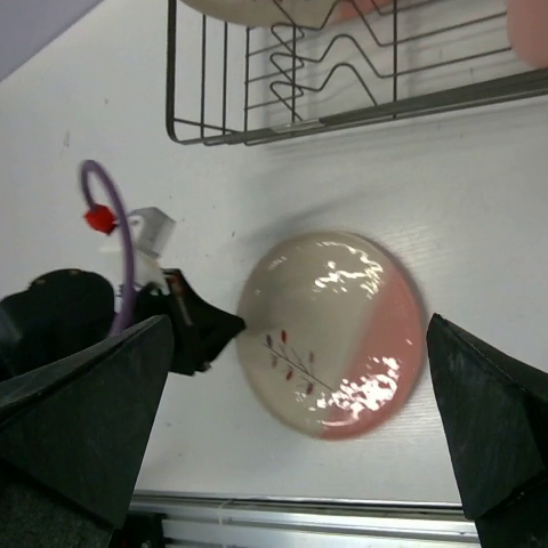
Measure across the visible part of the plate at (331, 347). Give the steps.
Physical size ~ 21.1 cm
Opposite edges: (331, 232), (331, 438)
Apparent size = 438 - 232 = 206 px
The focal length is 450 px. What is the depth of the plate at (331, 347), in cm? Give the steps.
Distance from the camera = focal length * physical size / apparent size = 450 * 21.1 / 206 = 46.1 cm
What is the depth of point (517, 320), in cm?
36.9
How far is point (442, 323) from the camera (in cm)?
13.7
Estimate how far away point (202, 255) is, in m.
0.548
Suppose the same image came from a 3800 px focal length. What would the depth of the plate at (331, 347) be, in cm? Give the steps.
Distance from the camera = focal length * physical size / apparent size = 3800 * 21.1 / 206 = 389.2 cm
